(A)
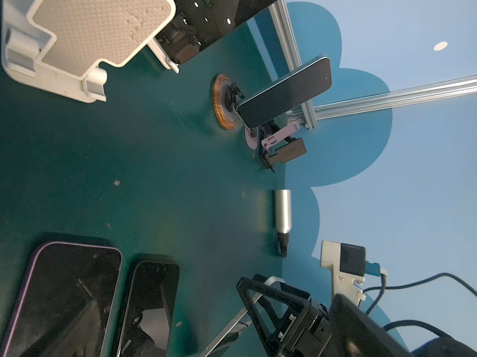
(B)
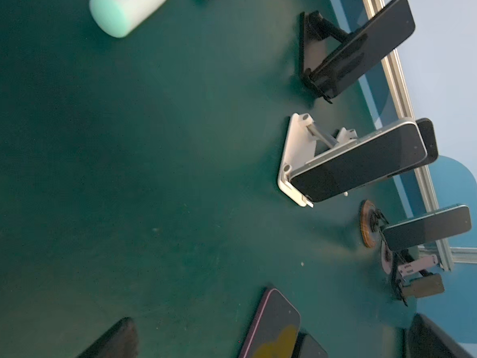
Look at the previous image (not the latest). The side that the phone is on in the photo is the left.
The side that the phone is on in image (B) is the right.
